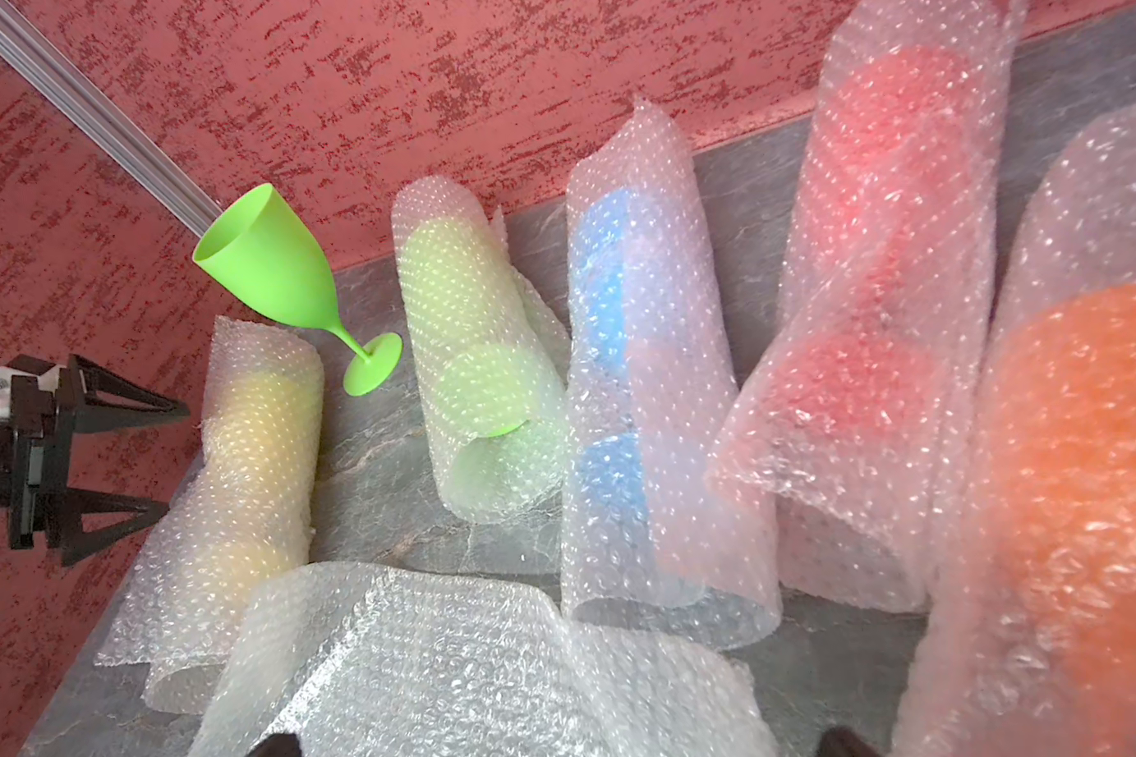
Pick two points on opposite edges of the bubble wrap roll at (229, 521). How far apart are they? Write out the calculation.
Physical size ≈ 10.1 cm
Edges: (176, 503), (307, 549)
Size in the image = sqrt((307 - 176)^2 + (549 - 503)^2) = 139 px
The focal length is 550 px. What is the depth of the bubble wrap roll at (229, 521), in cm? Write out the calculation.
Distance = focal length * physical size / size in the image = 550 * 10.1 / 139 = 40.0 cm
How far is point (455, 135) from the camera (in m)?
0.553
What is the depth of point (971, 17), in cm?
28.1
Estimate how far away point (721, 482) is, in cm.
22.0
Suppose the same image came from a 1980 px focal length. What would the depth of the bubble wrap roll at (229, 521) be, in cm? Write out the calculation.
Distance = focal length * physical size / size in the image = 1980 * 10.1 / 139 = 143.9 cm
